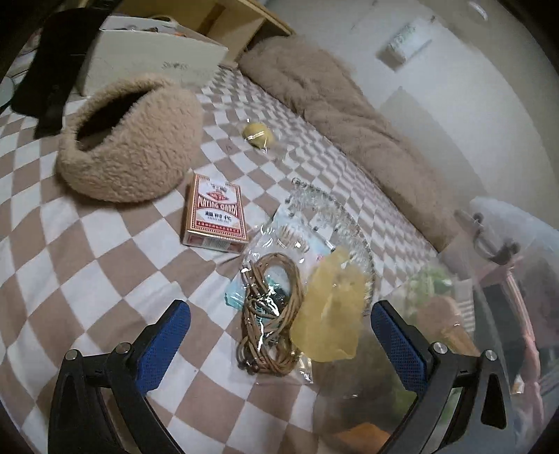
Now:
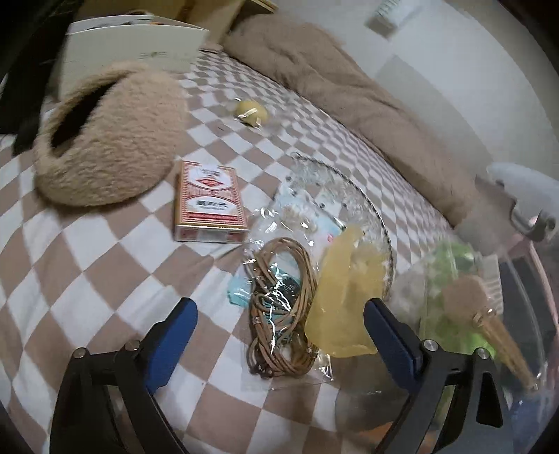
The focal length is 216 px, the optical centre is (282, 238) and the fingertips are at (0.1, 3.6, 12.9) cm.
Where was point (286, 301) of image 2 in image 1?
[276, 308]
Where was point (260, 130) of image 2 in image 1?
[266, 152]
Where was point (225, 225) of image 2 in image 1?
[228, 236]
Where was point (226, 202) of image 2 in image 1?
[230, 215]
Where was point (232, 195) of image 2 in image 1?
[236, 210]
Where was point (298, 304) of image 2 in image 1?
[286, 311]
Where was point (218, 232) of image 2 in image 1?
[222, 241]
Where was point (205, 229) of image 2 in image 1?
[211, 237]
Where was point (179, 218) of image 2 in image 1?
[189, 224]
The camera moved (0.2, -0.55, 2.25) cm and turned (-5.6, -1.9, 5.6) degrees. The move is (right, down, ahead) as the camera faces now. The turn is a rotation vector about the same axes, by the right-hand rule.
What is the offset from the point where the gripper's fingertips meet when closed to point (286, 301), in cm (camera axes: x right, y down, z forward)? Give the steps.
In image 1: (276, 308)
Lens distortion: small
Corrected for the turn = (276, 308) rotated by (5.6, 1.9, -5.6) degrees = (289, 285)
Disparity in y = 285 - 301 = -16 px
Pixels from centre = 285 - 238 = 47 px
Depth = (focal length · move down - pixels from centre · move ahead) / disparity = (216 · (-0.55) - 47 · 2.25) / (-16) = (-118.8 - 105.75) / (-16) = -224.55 / (-16) = 14.0 cm
Right of the camera = (x - centre x) · depth / focal length = (286 - 282) · 14.0 / 216 = 0.3 cm
Down from the camera = (y - centre y) · depth / focal length = (301 - 238) · 14.0 / 216 = 4.1 cm
From the fingertips = (right, down, depth) - fingertips = (0.3, 4.1, 14.0) - (0.1, 3.6, 12.9) = (0.2, 0.5, 1.1) cm
Between the fingers? maybe
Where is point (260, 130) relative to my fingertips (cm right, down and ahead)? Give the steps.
In image 1: (266, 152)
Lens distortion: small
Corrected for the turn = (266, 152) rotated by (5.6, 1.9, -5.6) degrees = (263, 129)
Disparity in x = 263 - 260 = 3 px, too small to triangulate
Depth ≈ 29.9 cm
Right of the camera ≈ -3.4 cm
Down from the camera ≈ -16.6 cm
From the fingertips = (right, down, depth) - fingertips = (-3.4, -16.6, 29.9) - (0.1, 3.6, 12.9) = (-3.5, -20.2, 17.0) cm
Between the fingers? no
